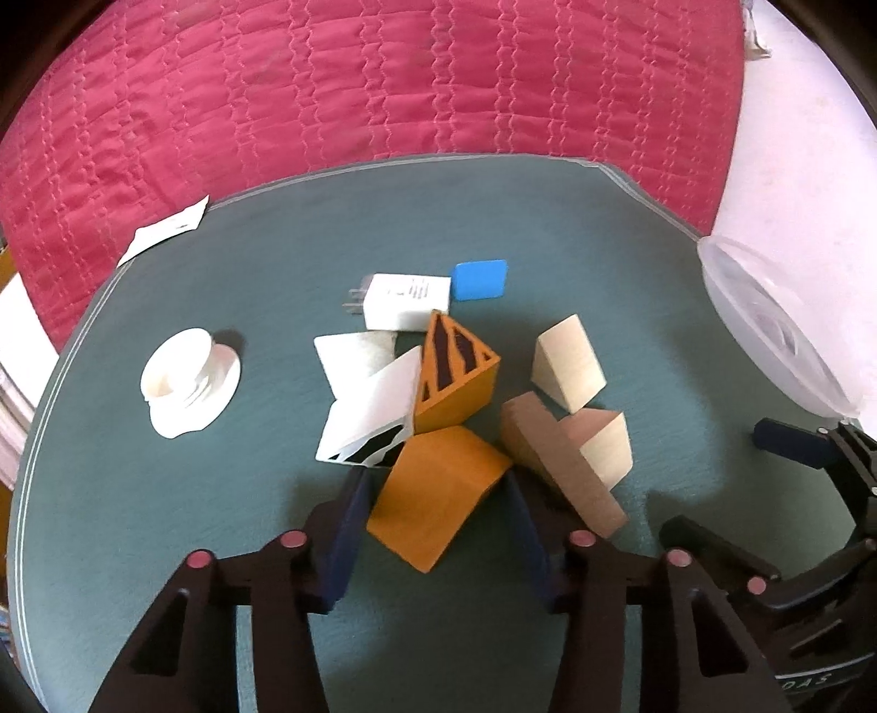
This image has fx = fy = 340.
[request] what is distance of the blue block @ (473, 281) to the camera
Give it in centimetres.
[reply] Roughly 18.4 cm
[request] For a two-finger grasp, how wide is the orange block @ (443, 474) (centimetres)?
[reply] Roughly 2.9 cm
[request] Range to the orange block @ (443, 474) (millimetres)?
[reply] Roughly 104 mm
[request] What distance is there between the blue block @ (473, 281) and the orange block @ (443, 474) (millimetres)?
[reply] Roughly 120 mm
